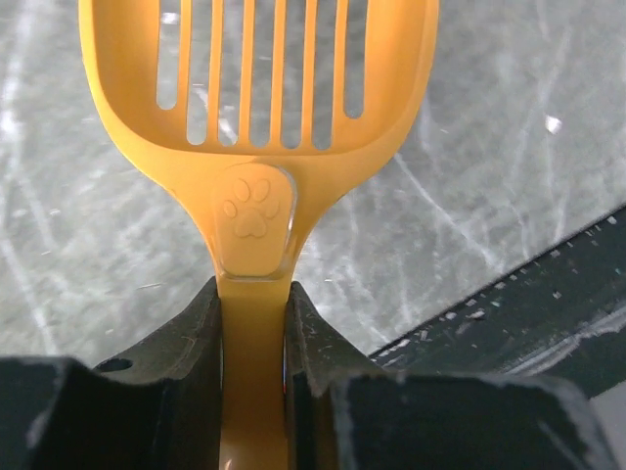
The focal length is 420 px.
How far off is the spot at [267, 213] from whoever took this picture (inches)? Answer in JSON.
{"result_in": 4.3}
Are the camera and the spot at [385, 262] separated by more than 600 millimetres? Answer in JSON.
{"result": false}
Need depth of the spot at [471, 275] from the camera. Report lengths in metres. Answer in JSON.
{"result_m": 0.297}
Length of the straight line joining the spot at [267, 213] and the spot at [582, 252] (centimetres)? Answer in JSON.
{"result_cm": 27.1}
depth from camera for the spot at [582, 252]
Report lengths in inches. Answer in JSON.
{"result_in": 11.8}
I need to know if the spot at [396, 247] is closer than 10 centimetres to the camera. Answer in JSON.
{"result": false}
